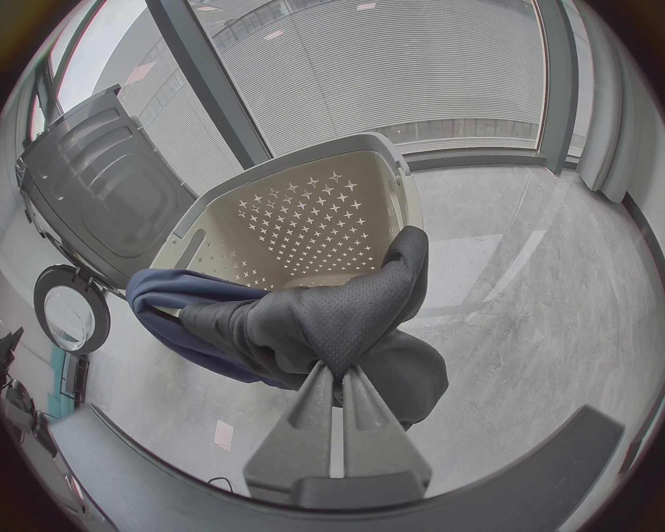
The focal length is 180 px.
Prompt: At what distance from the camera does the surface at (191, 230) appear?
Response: 295mm.

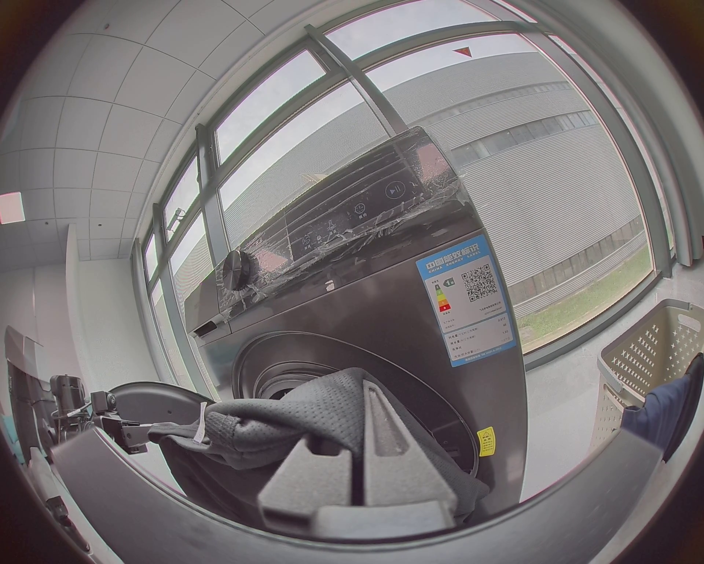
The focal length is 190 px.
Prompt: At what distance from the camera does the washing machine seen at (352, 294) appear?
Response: 195mm.

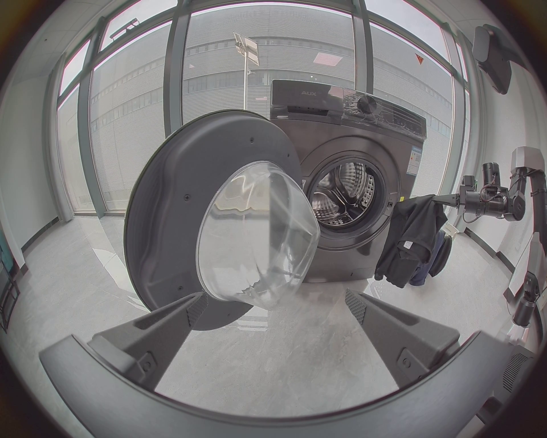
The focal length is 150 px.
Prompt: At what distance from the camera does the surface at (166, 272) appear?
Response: 147mm.

